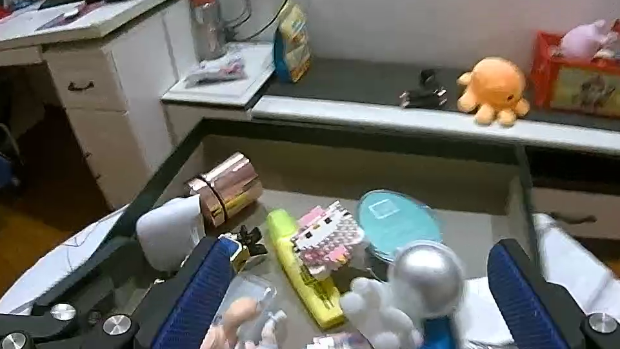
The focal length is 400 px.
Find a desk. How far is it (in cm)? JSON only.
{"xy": [62, 34], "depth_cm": 83.0}
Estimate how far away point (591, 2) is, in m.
1.03
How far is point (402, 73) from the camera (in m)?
1.23
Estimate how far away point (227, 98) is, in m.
1.05
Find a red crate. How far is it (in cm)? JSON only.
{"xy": [591, 79], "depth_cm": 96.2}
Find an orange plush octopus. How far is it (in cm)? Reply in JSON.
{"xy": [494, 86], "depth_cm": 95.7}
